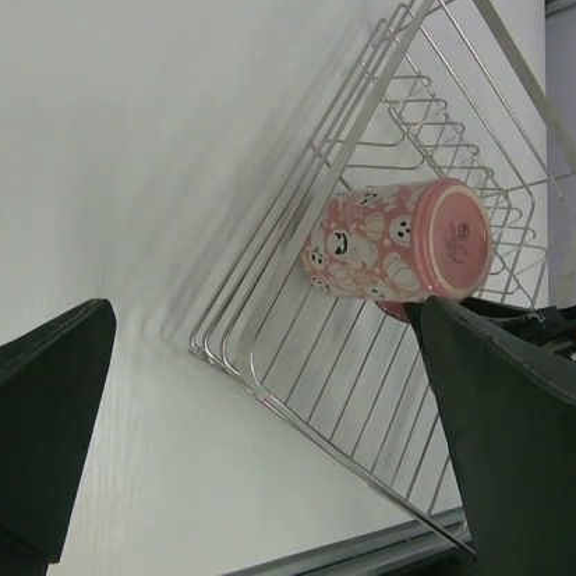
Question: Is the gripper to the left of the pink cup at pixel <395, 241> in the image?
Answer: yes

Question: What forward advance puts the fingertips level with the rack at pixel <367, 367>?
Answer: about 15.9 cm

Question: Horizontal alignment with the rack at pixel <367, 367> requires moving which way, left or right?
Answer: right

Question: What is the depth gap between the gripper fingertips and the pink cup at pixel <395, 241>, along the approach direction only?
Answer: about 14.6 cm

